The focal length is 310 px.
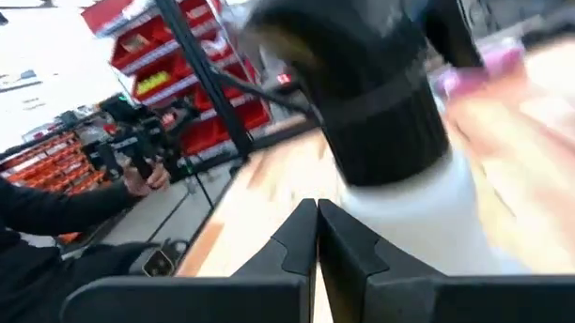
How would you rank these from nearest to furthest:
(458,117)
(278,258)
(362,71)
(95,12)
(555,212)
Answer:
(278,258), (362,71), (555,212), (458,117), (95,12)

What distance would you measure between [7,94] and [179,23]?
3.97 metres

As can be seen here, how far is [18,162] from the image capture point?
120.38 inches

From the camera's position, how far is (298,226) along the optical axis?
78 millimetres

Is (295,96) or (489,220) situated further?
(295,96)

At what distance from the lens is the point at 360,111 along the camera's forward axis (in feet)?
0.38

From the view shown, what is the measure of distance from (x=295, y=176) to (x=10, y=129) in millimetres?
4149

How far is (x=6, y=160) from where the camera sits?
9.815ft

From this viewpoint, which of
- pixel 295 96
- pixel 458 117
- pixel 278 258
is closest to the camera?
pixel 278 258

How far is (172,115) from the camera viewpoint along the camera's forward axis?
0.99m

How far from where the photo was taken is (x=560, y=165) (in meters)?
0.31

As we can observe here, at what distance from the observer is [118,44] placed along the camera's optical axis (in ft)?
9.01

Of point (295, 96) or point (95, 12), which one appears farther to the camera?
point (95, 12)

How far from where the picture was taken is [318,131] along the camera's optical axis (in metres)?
0.73

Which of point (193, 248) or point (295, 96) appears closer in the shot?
point (193, 248)

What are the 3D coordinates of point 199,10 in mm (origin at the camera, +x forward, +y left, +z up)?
(2326, 677, 1162)

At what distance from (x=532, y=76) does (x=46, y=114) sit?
4.54 metres

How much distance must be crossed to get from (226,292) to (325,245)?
59 mm

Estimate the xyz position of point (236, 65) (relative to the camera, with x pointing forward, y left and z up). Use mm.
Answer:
(2539, 429, 807)

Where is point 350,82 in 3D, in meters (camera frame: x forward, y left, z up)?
(0.110, -0.023, 0.029)

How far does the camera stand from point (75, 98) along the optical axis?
3672mm

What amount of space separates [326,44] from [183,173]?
2.769ft

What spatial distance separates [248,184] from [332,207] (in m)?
0.56
